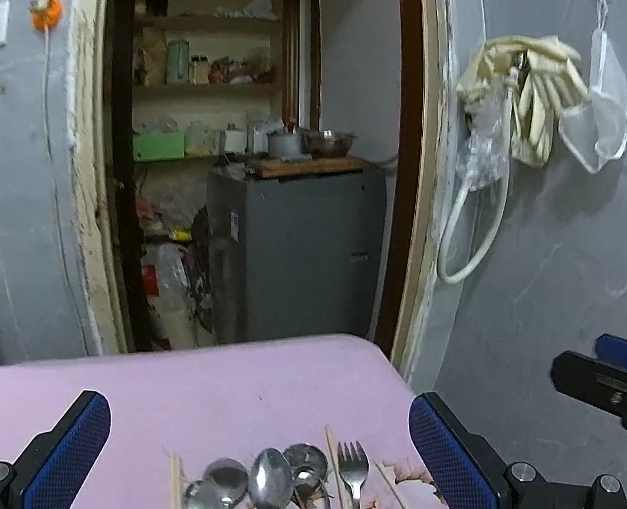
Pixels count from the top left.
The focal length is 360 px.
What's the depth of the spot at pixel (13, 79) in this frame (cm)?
39.0 centimetres
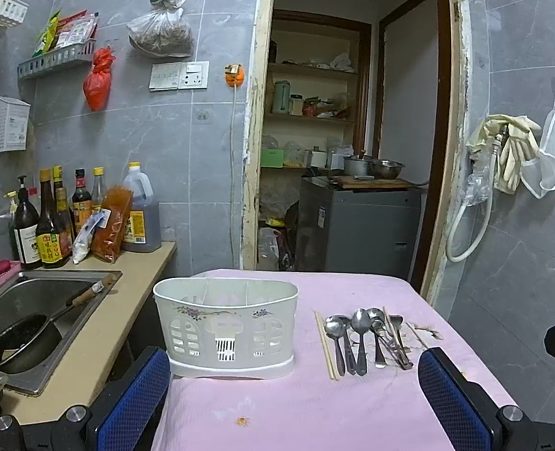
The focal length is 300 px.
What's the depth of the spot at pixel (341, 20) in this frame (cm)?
182.3 centimetres
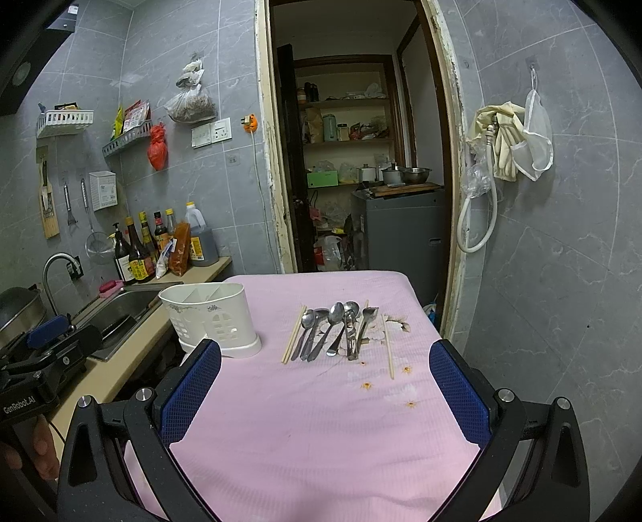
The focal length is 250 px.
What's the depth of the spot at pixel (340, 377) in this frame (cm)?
35.2 centimetres
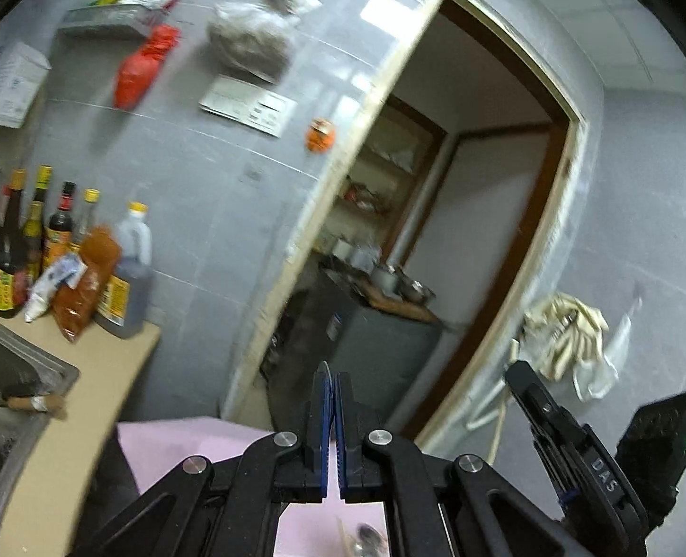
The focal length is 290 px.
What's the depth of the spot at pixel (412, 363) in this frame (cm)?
127.2 centimetres
